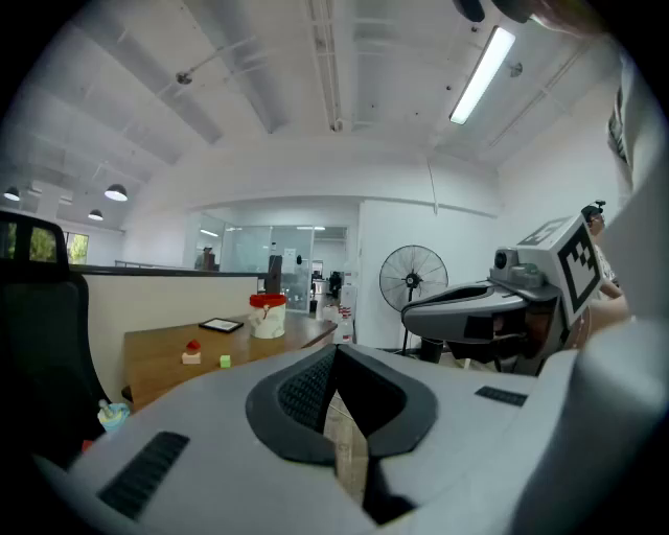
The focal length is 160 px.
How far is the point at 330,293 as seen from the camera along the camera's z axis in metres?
4.707

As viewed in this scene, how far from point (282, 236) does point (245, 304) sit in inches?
124.25

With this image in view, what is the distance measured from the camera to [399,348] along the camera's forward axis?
1.951 meters

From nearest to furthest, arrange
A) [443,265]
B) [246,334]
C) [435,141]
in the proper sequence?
[246,334]
[443,265]
[435,141]

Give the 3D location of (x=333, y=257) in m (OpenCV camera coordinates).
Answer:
(-0.051, -0.284, 4.778)

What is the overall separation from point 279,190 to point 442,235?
2467mm

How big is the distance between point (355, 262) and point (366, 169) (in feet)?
6.094

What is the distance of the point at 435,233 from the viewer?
196.8 centimetres

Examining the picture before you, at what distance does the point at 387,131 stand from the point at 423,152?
2.214 feet

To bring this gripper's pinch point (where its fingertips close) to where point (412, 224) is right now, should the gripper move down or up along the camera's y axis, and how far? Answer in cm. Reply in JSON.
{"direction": "up", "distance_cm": 64.3}

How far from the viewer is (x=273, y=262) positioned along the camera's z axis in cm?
215.0

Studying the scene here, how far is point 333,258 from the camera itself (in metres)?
4.776

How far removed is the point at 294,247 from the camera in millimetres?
4185

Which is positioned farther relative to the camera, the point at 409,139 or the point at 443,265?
the point at 409,139

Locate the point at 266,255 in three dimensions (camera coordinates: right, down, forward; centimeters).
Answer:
(-196.3, -32.3, 423.3)

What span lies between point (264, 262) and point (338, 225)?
7.482ft

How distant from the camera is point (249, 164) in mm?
2273

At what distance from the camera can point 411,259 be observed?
166.1 cm

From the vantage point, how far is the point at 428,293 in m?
1.634

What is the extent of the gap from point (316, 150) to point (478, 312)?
2.827 m

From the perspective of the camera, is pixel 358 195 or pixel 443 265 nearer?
pixel 443 265

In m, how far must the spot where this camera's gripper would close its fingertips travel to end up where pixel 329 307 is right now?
2.768

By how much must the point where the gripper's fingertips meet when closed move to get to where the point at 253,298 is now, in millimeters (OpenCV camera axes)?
(-407, 100, 600)

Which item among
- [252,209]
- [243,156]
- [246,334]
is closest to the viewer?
[246,334]

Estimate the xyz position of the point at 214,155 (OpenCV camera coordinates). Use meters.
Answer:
(-2.515, -2.333, 2.392)

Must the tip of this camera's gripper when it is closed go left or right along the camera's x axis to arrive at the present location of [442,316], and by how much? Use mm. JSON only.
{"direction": "right", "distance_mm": 79}

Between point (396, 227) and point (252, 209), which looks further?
point (252, 209)
